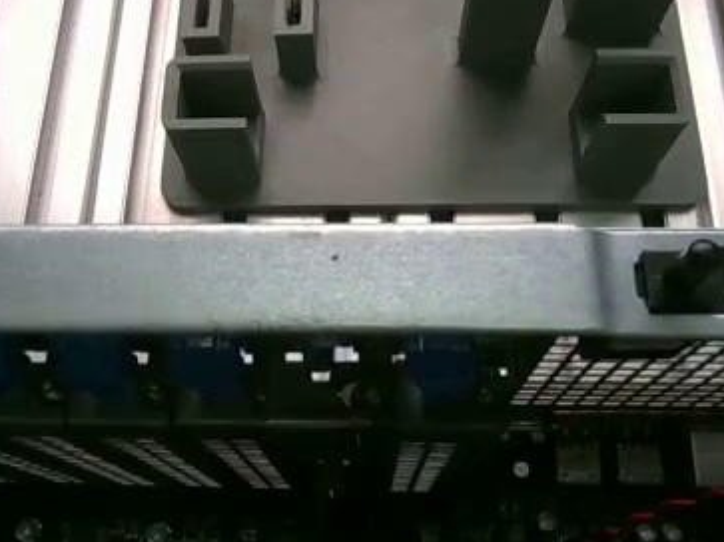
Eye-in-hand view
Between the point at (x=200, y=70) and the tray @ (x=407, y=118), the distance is 85 mm.
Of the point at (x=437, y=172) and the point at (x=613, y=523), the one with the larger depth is the point at (x=437, y=172).
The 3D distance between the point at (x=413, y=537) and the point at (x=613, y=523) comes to 60 mm.
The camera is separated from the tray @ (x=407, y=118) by 316 mm.
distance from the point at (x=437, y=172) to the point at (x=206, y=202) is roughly 91 mm
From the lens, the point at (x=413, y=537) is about 239 mm away.
